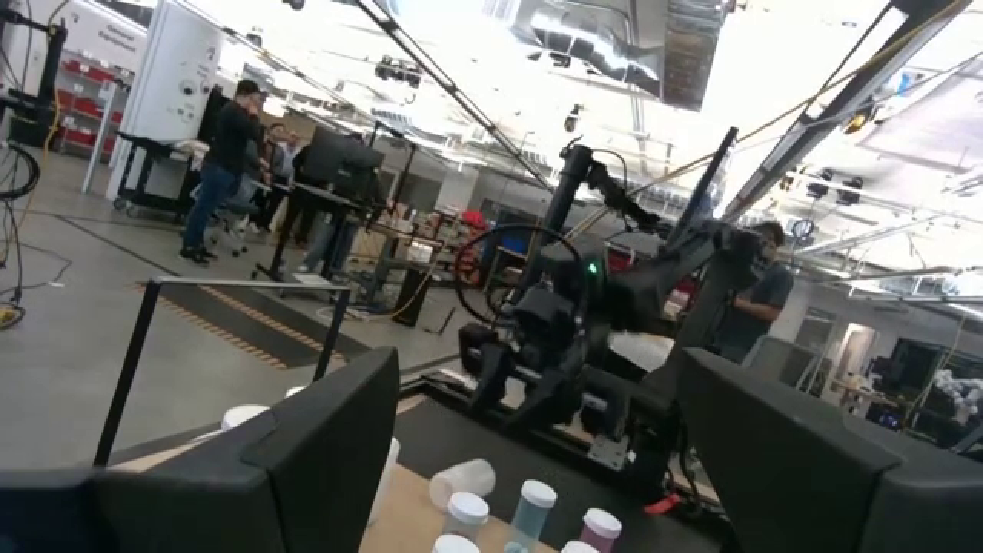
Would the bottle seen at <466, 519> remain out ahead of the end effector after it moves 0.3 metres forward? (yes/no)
no
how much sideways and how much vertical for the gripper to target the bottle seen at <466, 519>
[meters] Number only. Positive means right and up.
(-0.030, -0.200)
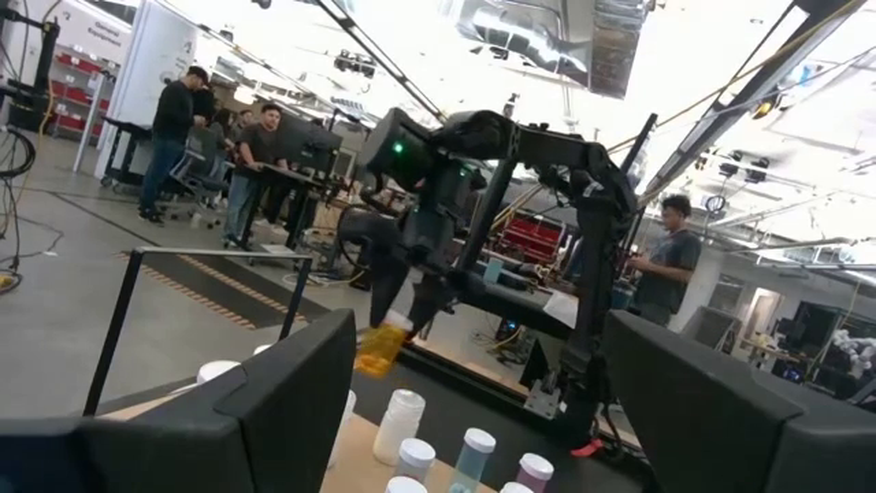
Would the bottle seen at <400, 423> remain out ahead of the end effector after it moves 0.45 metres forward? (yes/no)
no
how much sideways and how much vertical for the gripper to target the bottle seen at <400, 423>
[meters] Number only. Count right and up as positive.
(-0.047, -0.218)
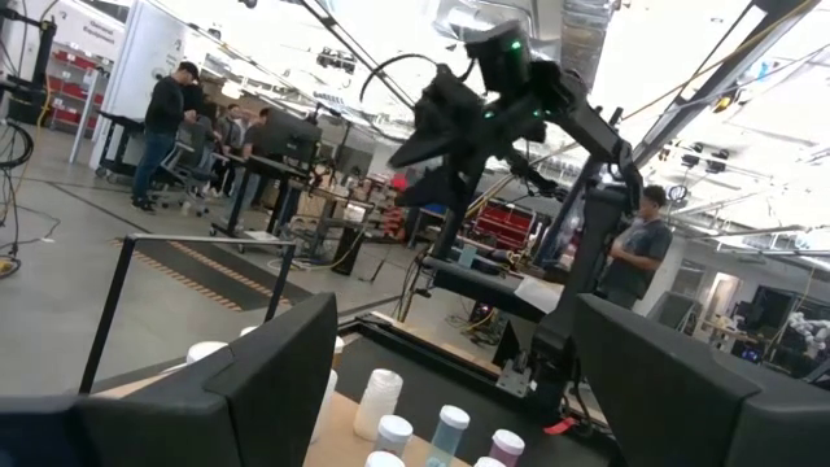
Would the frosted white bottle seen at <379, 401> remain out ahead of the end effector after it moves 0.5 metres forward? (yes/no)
no
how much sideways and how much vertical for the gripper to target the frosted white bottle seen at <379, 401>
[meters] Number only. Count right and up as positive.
(-0.047, -0.220)
